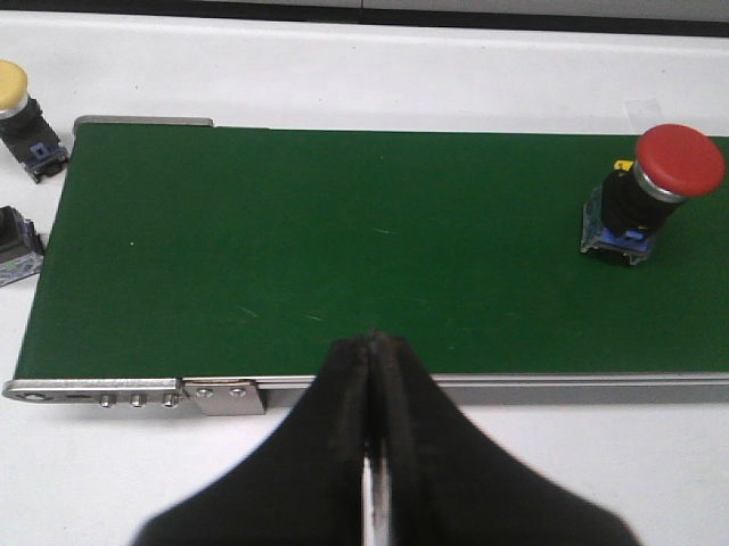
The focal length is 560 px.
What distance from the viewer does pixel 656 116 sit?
0.447 m

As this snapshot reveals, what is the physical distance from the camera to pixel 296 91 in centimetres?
43.3

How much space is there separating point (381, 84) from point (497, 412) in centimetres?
26.1

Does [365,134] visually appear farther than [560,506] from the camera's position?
Yes

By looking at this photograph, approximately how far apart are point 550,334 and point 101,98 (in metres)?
0.352

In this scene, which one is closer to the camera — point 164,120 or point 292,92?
point 164,120

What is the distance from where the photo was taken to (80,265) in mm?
284

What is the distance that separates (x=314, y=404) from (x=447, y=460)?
25mm

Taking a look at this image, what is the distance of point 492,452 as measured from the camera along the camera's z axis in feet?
0.243

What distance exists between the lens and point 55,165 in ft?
1.234

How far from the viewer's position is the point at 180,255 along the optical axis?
29.1 cm

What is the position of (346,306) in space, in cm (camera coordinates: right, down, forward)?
(-1.0, 3.0, 28.4)

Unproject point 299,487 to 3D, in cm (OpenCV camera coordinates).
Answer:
(-0.8, 2.8, 6.6)

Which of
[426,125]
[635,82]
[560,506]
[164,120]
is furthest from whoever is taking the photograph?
[635,82]

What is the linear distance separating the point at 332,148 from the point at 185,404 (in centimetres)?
17.1

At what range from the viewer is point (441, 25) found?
483 mm

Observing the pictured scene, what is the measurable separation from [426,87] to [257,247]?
0.733 ft

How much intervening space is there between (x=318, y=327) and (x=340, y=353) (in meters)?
0.171

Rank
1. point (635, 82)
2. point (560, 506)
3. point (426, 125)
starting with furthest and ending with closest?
point (635, 82) > point (426, 125) > point (560, 506)

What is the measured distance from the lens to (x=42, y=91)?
0.415 m

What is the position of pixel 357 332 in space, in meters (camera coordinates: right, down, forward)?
(-0.004, 0.042, 0.278)

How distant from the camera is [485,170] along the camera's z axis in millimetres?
328
